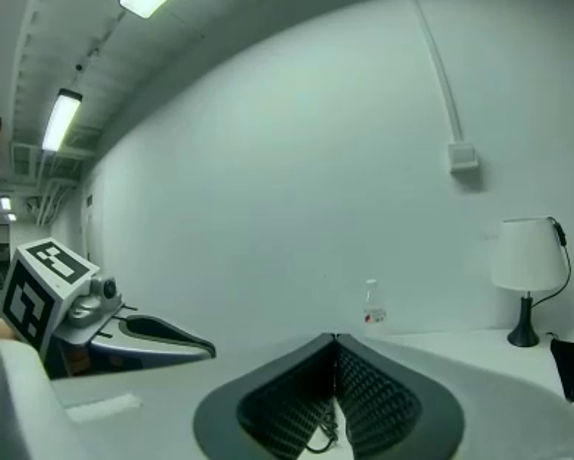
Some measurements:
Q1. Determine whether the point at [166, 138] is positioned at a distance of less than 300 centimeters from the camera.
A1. yes

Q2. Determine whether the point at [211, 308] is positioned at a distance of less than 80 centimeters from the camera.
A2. no

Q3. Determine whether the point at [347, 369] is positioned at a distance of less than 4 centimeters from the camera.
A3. no

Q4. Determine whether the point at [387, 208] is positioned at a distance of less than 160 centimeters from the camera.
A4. yes

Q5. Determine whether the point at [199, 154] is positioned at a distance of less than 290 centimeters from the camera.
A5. yes

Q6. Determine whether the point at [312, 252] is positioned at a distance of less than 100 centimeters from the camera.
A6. yes

